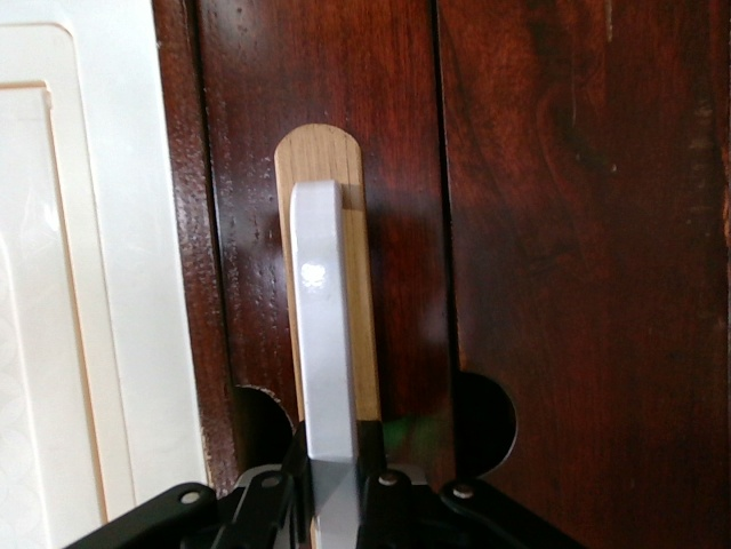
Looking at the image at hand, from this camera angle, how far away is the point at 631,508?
0.167 m

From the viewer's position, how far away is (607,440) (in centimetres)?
16.4

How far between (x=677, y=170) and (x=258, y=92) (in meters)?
0.147

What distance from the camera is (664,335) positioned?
0.523ft

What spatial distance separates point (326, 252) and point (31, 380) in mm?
129

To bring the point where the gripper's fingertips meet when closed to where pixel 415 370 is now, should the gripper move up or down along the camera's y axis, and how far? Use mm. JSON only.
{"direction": "up", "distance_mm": 20}

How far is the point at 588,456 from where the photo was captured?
164 mm

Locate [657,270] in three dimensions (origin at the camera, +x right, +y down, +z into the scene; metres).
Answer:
(0.103, -0.004, 0.157)

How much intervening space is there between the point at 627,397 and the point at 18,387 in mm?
226

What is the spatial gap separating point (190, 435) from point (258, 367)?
3.8 centimetres

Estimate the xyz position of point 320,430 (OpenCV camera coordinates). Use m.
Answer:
(-0.014, 0.043, 0.127)

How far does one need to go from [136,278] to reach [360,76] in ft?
0.350

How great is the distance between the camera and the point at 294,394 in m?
0.163

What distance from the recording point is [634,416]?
0.163m

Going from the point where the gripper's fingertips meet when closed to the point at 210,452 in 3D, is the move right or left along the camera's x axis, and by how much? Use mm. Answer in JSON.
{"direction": "left", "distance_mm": 47}

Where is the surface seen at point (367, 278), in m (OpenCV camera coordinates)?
(-0.001, -0.001, 0.146)

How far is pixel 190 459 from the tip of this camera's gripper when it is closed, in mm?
58

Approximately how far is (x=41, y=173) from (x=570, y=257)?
0.620 ft

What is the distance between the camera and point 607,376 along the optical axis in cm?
16.1

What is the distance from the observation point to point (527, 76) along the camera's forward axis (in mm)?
150

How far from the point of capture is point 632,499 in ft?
0.545

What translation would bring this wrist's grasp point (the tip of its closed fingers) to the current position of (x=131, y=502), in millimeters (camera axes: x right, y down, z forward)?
(-79, 33, 5)
